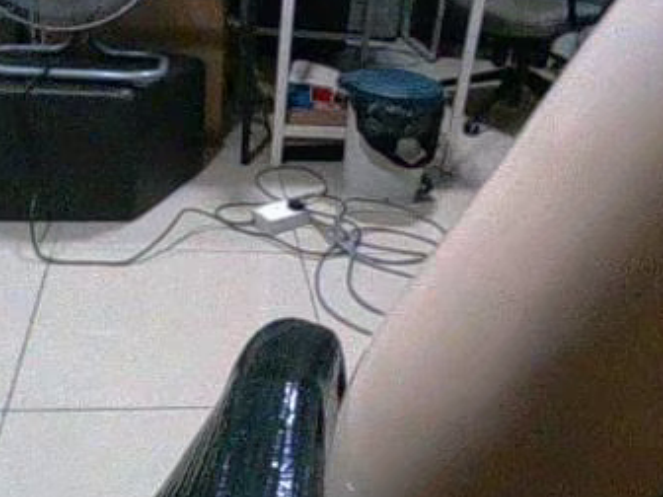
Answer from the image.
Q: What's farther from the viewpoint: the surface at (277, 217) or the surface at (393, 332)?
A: The surface at (277, 217)
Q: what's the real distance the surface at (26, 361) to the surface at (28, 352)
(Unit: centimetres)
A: 3 cm
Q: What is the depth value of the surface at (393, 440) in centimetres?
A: 6 cm
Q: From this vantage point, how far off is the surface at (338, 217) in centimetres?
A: 177 cm
